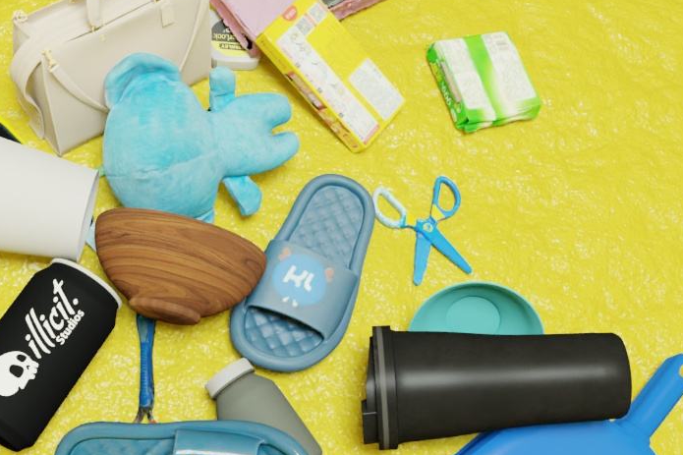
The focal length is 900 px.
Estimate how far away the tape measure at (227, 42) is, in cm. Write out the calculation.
Edges: (210, 12), (258, 65)
Real span parallel to the image plane ≈ 7.3 cm
Span in the image = sqrt((258 - 210)^2 + (65 - 12)^2) = 72 px
Distance = focal length * real span / span in the image = 900 * 7.3 / 72 = 91.2 cm
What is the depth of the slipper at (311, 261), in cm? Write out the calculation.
Edges: (358, 182), (258, 367)
Real span parallel to the image plane ≈ 19.3 cm
Span in the image = sqrt((358 - 258)^2 + (367 - 182)^2) = 210 px
Distance = focal length * real span / span in the image = 900 * 19.3 / 210 = 82.7 cm
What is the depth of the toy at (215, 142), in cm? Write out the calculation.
Edges: (103, 140), (299, 140)
Real span parallel to the image plane ≈ 17.9 cm
Span in the image = 299 - 103 = 196 px
Distance = focal length * real span / span in the image = 900 * 17.9 / 196 = 82.2 cm
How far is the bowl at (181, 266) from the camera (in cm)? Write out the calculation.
Edges: (95, 230), (263, 272)
Real span parallel to the image plane ≈ 14.6 cm
Span in the image = sqrt((263 - 95)^2 + (272 - 230)^2) = 173 px
Distance = focal length * real span / span in the image = 900 * 14.6 / 173 = 76.0 cm
